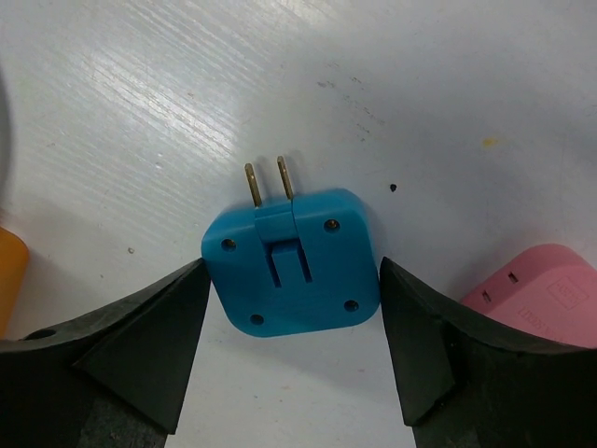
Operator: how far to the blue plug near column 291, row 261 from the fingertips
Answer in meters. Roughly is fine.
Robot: 0.01 meters from the fingertips.
